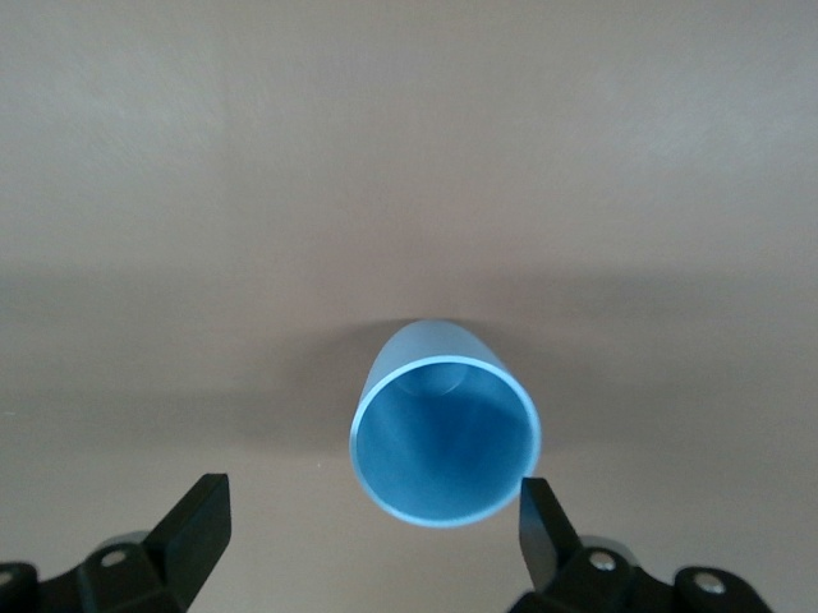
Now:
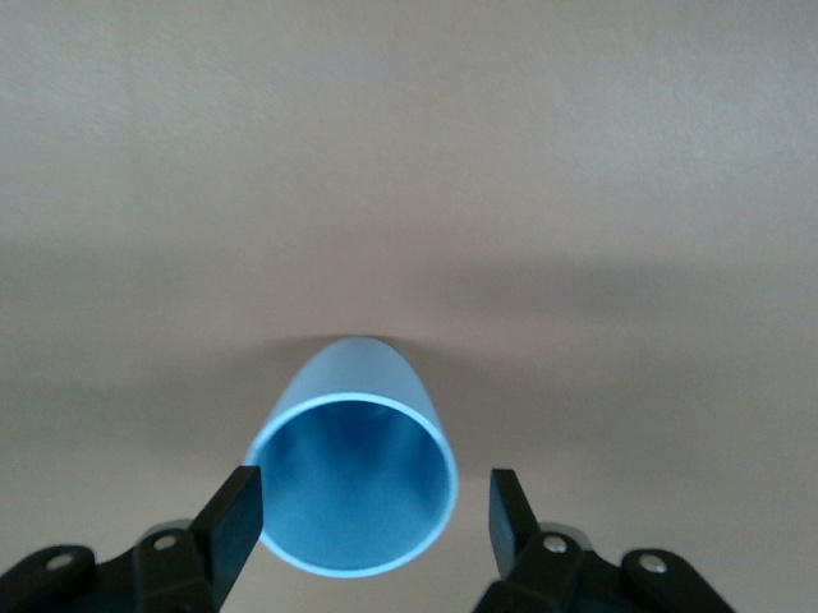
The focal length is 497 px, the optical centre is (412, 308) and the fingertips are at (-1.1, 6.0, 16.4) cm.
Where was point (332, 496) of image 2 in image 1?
[421, 456]
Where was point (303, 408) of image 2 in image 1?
[398, 373]
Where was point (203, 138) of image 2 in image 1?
[289, 143]
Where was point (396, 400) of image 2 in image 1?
[480, 361]
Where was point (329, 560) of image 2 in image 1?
[421, 511]
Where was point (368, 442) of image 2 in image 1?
[451, 407]
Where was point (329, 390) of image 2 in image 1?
[418, 355]
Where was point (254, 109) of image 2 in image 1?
[334, 115]
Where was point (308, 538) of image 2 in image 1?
[401, 493]
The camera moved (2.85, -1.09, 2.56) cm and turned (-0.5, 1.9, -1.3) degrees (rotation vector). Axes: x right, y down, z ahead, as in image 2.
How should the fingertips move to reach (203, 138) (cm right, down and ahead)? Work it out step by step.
Match in image 1: (289, 143)
Lens distortion: small
Corrected for the turn = (289, 143) rotated by (0.5, -1.9, 1.3) degrees = (275, 134)
Parallax in x = 275 - 203 = 72 px
Pixels from centre = 275 - 412 = -137 px
Depth = (focal length * move right - pixels from centre * move ahead) / parallax = (497 * 2.85 - (-137) * 2.56) / 72 = (1416.45 - (-350.72)) / 72 = 1767.17 / 72 = 24.5 cm
Right of the camera = (x - centre x) * depth / focal length = (203 - 412) * 24.5 / 497 = -10.3 cm
Down from the camera = (y - centre y) * depth / focal length = (138 - 308) * 24.5 / 497 = -8.4 cm
Offset = (right, down, depth) - fingertips = (-10.3, -8.4, 24.5) - (-1.1, 6.0, 16.4) = (-9.2, -14.4, 8.1) cm
Between the fingers? no
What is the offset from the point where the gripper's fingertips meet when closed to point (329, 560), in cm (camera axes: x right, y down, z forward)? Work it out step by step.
Match in image 1: (421, 511)
Lens distortion: small
Corrected for the turn = (421, 511) rotated by (0.5, -1.9, 1.3) degrees = (400, 506)
Parallax in x = 400 - 329 = 71 px
Pixels from centre = 400 - 412 = -12 px
Depth = (focal length * move right - pixels from centre * move ahead) / parallax = (497 * 2.85 - (-12) * 2.56) / 71 = (1416.45 - (-30.72)) / 71 = 1447.17 / 71 = 20.4 cm
Right of the camera = (x - centre x) * depth / focal length = (329 - 412) * 20.4 / 497 = -3.4 cm
Down from the camera = (y - centre y) * depth / focal length = (560 - 308) * 20.4 / 497 = 10.3 cm
Offset = (right, down, depth) - fingertips = (-3.4, 10.3, 20.4) - (-1.1, 6.0, 16.4) = (-2.3, 4.3, 4.0) cm
Between the fingers? no
